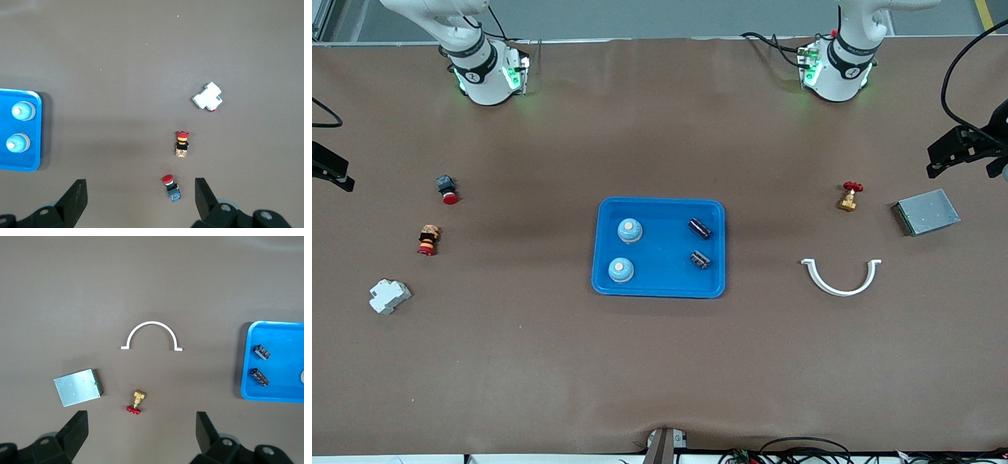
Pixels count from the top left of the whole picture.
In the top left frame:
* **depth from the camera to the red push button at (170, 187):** 590 mm
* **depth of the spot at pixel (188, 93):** 583 mm
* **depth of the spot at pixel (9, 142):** 574 mm
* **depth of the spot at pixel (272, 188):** 599 mm
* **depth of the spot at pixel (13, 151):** 583 mm
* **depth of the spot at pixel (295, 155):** 586 mm
